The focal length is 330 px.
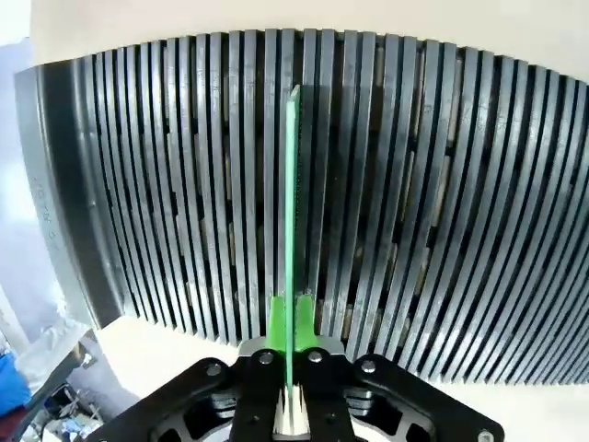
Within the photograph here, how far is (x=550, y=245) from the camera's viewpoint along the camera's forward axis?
0.127 m

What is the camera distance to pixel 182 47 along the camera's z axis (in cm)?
12.8

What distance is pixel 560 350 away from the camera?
146mm

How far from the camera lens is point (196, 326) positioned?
0.203m

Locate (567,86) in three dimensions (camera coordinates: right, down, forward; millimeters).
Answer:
(113, -58, 95)

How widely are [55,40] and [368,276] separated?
9.86 inches

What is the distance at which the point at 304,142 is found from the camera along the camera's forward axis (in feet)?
0.444

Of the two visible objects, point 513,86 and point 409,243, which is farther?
point 409,243

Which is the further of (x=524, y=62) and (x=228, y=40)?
(x=228, y=40)

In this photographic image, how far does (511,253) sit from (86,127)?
0.226 meters

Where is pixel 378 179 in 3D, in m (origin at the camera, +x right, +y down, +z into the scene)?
(0.035, -0.019, 0.135)

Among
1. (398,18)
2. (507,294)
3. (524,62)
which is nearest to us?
(524,62)

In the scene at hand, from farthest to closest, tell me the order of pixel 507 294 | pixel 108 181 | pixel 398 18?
1. pixel 108 181
2. pixel 507 294
3. pixel 398 18

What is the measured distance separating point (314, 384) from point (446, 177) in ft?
0.319

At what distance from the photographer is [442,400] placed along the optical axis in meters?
0.082

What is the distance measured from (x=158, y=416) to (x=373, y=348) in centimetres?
13.2

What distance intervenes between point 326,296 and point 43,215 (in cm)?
17.5

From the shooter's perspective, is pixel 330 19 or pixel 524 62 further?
pixel 330 19

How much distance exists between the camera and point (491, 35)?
0.373ft

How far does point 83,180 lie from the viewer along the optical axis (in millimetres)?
166

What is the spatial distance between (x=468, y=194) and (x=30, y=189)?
235mm

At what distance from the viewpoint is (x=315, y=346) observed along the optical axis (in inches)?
4.43

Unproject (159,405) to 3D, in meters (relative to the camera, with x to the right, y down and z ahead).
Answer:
(-0.039, 0.051, 0.081)
